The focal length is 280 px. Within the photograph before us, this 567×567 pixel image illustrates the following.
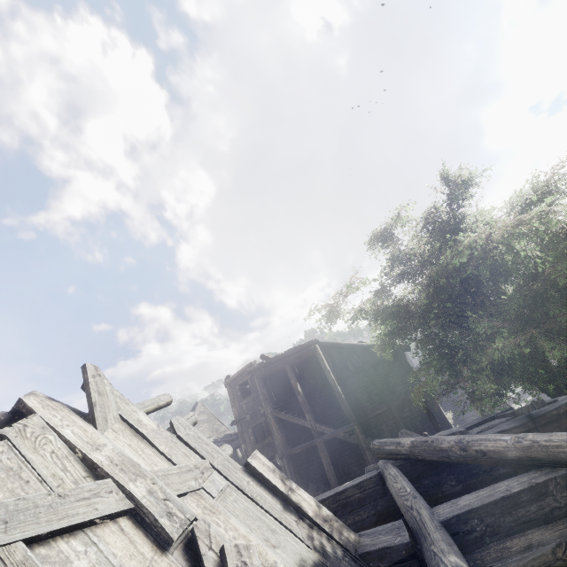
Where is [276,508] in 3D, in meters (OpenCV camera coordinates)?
(-0.09, 2.99, 3.77)

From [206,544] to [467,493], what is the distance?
570 cm

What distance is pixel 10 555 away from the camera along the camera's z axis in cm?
207

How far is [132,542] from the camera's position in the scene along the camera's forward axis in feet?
8.50

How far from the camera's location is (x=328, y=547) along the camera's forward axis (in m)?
3.60

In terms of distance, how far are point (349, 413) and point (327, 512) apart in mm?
14196

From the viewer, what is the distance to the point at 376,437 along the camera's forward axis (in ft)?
59.7

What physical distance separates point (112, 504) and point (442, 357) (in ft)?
43.8

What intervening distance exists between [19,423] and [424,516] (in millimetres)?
5166

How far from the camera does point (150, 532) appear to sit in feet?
8.99

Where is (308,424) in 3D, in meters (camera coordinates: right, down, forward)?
(1.55, 8.68, 17.42)

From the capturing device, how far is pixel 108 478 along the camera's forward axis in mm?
2959

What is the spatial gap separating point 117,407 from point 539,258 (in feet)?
41.2

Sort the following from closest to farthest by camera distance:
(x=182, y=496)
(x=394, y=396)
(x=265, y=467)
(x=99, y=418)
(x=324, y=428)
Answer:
(x=182, y=496) → (x=99, y=418) → (x=265, y=467) → (x=324, y=428) → (x=394, y=396)

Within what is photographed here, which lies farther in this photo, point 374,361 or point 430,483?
point 374,361

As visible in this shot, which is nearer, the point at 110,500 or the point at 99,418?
the point at 110,500

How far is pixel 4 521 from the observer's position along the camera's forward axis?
2215 mm

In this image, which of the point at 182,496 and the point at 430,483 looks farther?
the point at 430,483

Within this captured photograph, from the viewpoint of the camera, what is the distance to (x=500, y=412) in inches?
291

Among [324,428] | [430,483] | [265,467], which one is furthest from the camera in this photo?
[324,428]

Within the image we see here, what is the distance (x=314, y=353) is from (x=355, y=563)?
51.3ft

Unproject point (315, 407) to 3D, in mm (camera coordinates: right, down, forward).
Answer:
(2249, 8658, 19719)

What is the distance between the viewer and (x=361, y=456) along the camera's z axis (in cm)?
1795
